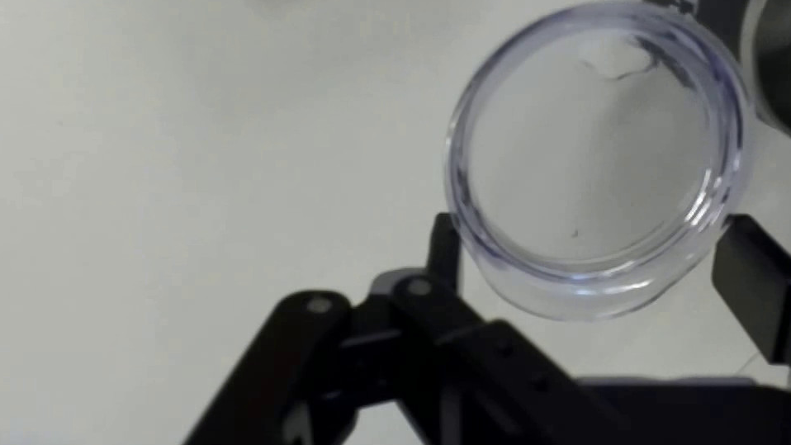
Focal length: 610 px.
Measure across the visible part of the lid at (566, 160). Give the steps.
Real size ≈ 7.9 cm
Edge pixels: (446, 160), (745, 160)
Size in pixels = 745 - 446 = 299 px
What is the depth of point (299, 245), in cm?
31.6
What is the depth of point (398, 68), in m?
0.278
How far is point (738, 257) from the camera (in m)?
0.150
